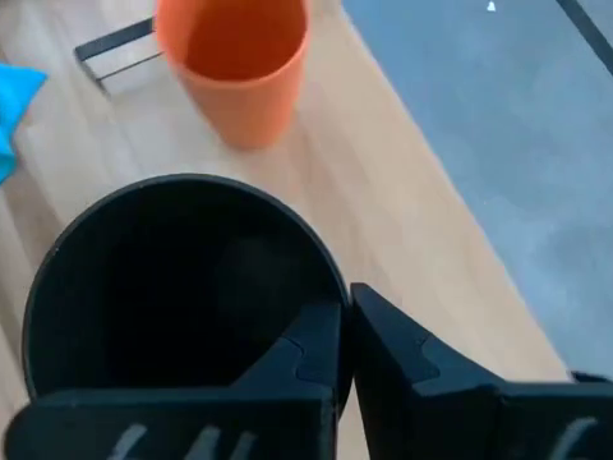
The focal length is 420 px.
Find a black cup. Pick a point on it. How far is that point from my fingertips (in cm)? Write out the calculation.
Where the fingertips would meet: at (348, 302), depth ≈ 10.9 cm
Black cup: at (188, 266), depth ≈ 14.8 cm
Ahead = object depth - fingertip depth = 14.8 - 10.9 = 3.9 cm
Right of the fingertips ≈ -5.3 cm
Down from the fingertips ≈ -0.6 cm
Total distance = √(ahead² + right² + down²) = √(3.9² + (-5.3)² + (-0.6)²) = 6.6 cm
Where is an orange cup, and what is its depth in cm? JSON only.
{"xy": [233, 42], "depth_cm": 26.2}
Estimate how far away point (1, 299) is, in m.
0.412
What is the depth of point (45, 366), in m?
0.103
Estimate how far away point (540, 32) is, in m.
1.531
